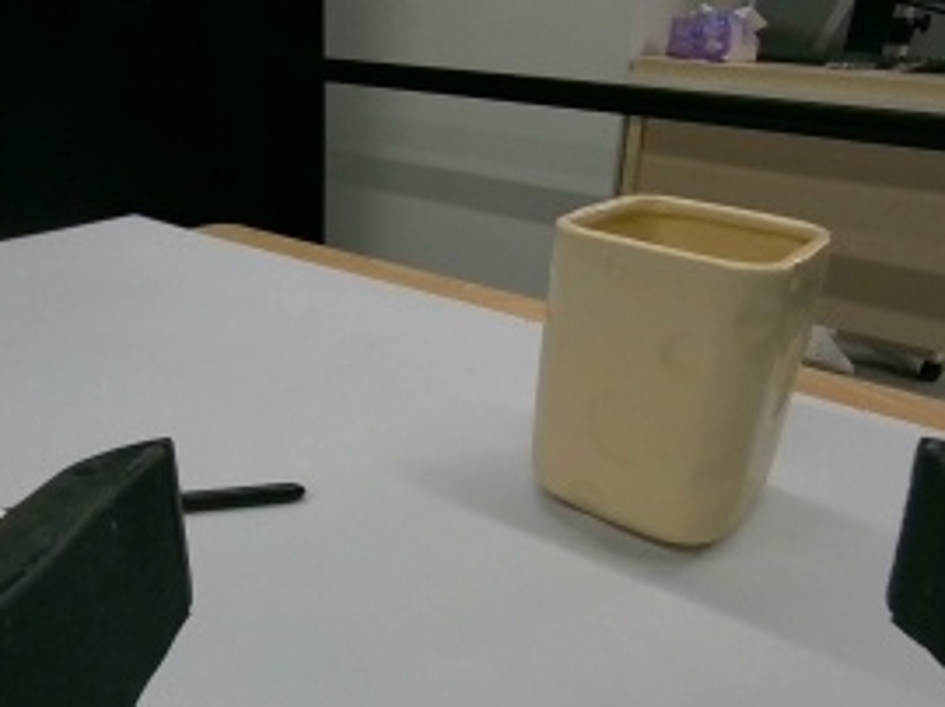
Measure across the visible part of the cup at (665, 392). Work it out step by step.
Physical span ≈ 13.1 cm
Opposite edges: (640, 532), (700, 205)
Apparent span = √((700 - 640)² + (532 - 205)²) = 332 px
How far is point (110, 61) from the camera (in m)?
1.323
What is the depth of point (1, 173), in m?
1.220
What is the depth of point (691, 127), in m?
1.364
